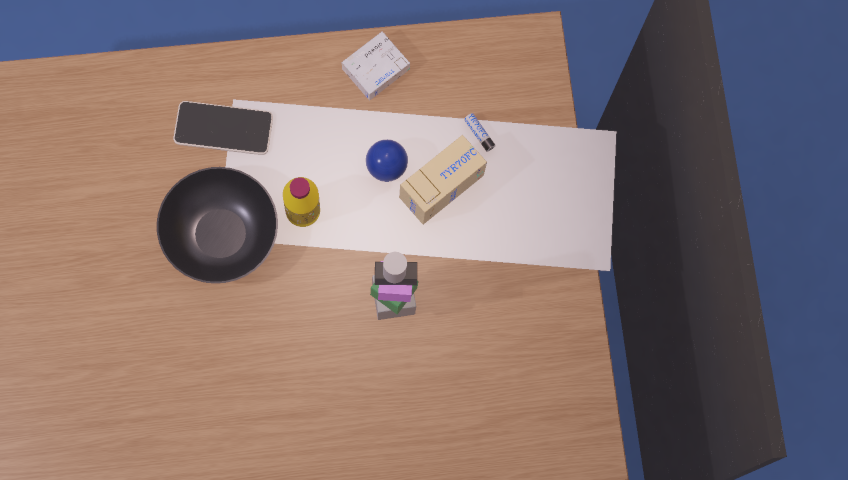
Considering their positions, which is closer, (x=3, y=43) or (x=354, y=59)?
(x=354, y=59)

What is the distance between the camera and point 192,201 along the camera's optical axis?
2.402m

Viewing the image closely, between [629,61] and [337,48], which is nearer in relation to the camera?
[337,48]

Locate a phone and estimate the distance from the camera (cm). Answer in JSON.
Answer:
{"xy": [223, 128], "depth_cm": 244.5}

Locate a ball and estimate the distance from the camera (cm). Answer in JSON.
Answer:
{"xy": [386, 160], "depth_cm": 238.2}

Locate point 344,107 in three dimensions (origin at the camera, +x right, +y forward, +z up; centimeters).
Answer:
(-12.8, 247.1, 21.4)

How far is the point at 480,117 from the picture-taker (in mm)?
2475

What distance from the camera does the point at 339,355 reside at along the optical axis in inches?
93.21

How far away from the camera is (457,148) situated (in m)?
2.383

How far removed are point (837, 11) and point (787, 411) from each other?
0.888m

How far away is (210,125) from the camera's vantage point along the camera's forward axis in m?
2.445

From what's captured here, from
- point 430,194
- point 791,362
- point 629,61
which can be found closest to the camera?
point 430,194

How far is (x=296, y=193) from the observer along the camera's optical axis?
2.297 metres

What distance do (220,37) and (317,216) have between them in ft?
3.187

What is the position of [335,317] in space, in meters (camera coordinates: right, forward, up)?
(-0.138, 2.383, -0.120)

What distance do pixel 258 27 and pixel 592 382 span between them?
1275 millimetres

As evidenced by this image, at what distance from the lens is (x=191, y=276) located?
7.649 feet

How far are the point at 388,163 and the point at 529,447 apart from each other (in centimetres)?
48.8

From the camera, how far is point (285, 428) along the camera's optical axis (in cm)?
233.6
